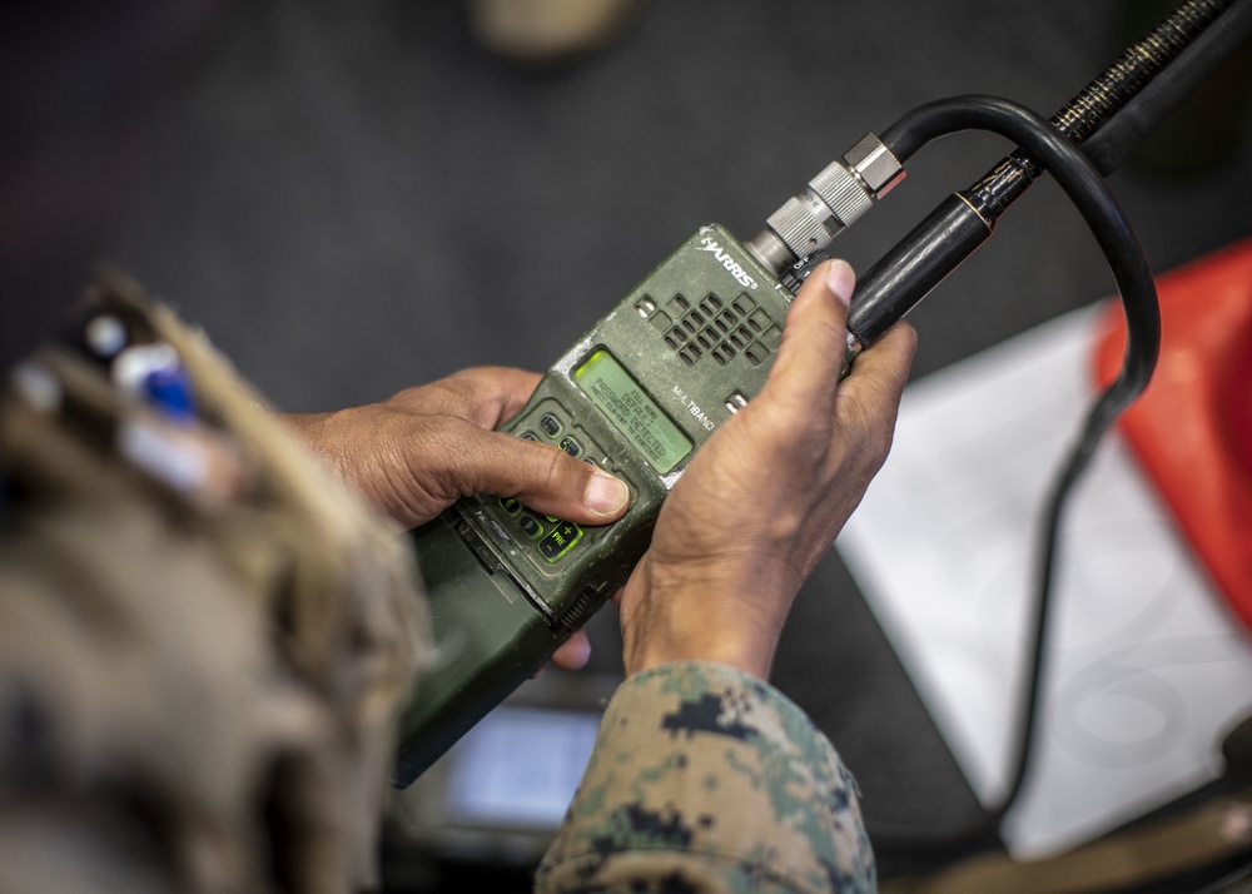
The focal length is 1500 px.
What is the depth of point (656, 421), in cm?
54.6
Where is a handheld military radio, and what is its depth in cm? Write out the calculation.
Pixel: (625, 436)
Edges: (400, 781), (870, 135)
Apparent span = sqrt((870 - 400)^2 + (781 - 135)^2) = 799 px
True span: about 29.2 cm
Depth = focal length * true span / apparent span = 1500 * 29.2 / 799 = 54.8 cm
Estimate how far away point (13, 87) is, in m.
0.342
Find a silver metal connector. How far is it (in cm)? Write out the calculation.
Pixel: (828, 204)
Edges: (760, 261), (890, 152)
Apparent span = sqrt((890 - 760)^2 + (261 - 152)^2) = 170 px
True span: about 6.1 cm
Depth = focal length * true span / apparent span = 1500 * 6.1 / 170 = 53.8 cm
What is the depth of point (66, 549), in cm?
33.5
